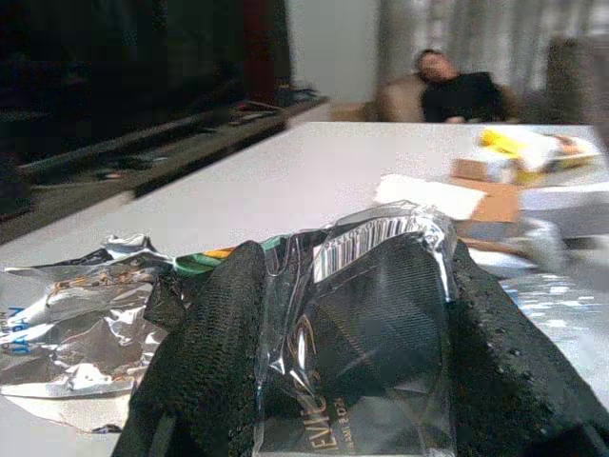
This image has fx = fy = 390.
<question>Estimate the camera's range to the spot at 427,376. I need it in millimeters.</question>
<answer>Close to 75 mm.</answer>
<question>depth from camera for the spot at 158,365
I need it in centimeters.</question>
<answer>6.2 cm, roughly.</answer>
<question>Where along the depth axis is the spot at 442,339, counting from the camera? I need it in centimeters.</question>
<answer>The depth is 7.4 cm.</answer>
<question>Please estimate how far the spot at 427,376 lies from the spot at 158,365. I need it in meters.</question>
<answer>That's roughly 0.049 m.</answer>
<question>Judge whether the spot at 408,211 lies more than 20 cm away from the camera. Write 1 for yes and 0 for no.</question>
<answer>0</answer>
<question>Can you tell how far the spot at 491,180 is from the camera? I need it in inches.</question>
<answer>That's 21.1 in.</answer>
